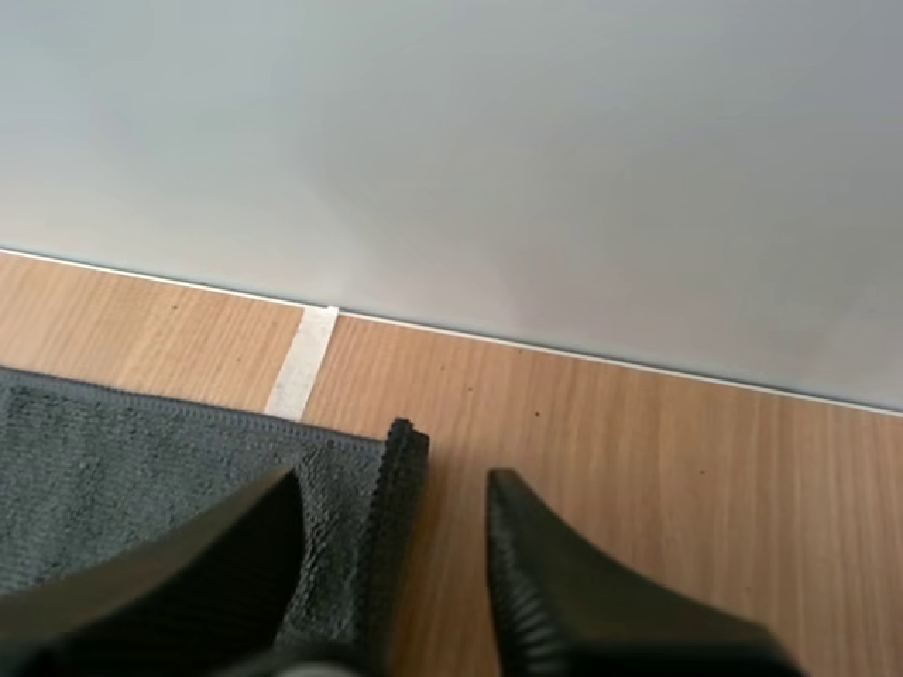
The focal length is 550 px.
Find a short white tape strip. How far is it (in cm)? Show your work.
Location: (304, 360)
Edge pixels: (281, 416), (322, 308)
Apparent size = sqrt((322 - 281)^2 + (416 - 308)^2) = 116 px
Actual size ≈ 3.6 cm
Distance from the camera = focal length * actual size / apparent size = 550 * 3.6 / 116 = 17.1 cm
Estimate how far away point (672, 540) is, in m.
0.136
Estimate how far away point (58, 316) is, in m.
0.183
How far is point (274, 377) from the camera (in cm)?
16.6
